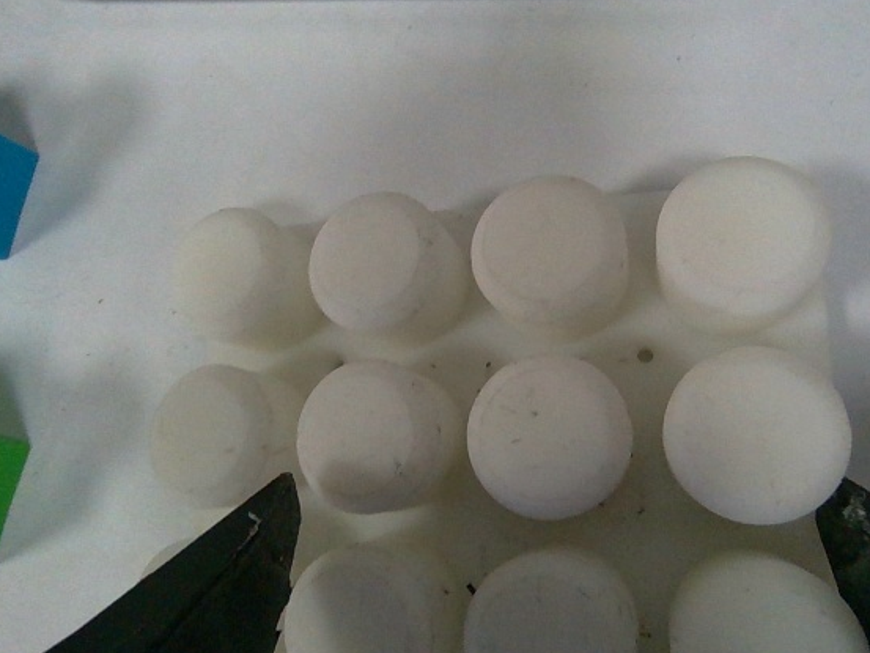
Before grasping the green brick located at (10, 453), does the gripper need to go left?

Yes

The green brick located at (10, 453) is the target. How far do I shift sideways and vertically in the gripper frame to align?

It's 125 millimetres left and 26 millimetres down.

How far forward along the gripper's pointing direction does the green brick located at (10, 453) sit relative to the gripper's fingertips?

41 millimetres ahead.

